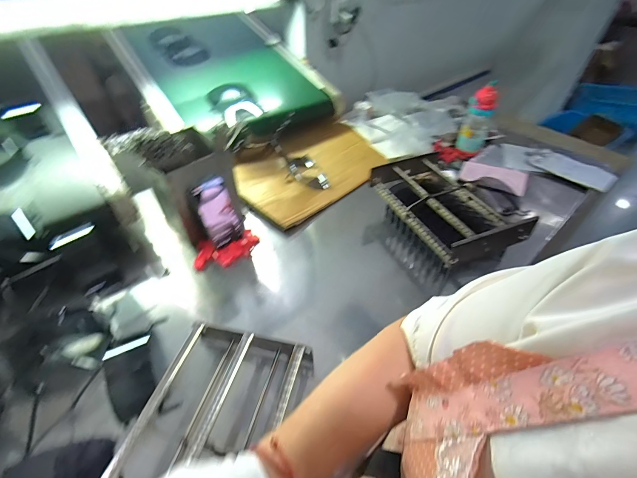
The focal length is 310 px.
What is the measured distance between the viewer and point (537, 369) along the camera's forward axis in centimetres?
19.8

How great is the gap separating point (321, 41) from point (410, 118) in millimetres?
499

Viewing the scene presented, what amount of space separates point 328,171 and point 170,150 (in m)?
0.499

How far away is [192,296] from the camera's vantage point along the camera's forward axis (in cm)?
92.8

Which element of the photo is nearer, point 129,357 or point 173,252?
point 129,357

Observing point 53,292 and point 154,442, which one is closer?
point 154,442

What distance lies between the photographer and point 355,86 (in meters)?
1.601

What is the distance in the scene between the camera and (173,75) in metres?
1.152

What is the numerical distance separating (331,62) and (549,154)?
3.085ft

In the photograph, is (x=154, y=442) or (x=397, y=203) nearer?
(x=154, y=442)

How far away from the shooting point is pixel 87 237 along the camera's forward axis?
1.969 feet

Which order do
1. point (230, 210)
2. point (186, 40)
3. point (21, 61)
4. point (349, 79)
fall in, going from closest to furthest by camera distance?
1. point (230, 210)
2. point (21, 61)
3. point (186, 40)
4. point (349, 79)

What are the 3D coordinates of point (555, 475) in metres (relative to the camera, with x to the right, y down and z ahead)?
(0.127, 0.127, 0.167)

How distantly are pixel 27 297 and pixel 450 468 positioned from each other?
2.214ft

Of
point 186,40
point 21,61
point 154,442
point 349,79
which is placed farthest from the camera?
point 349,79

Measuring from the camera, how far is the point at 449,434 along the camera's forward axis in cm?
23.3

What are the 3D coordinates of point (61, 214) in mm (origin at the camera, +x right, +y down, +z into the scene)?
(-527, -49, 641)

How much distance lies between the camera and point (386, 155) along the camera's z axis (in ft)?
3.394

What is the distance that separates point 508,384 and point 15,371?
69.1 cm

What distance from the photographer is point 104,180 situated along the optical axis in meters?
0.700

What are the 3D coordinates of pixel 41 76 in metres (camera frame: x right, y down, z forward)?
(-0.775, -0.454, 0.872)

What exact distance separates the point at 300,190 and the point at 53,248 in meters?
0.536

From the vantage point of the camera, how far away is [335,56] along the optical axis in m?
1.364
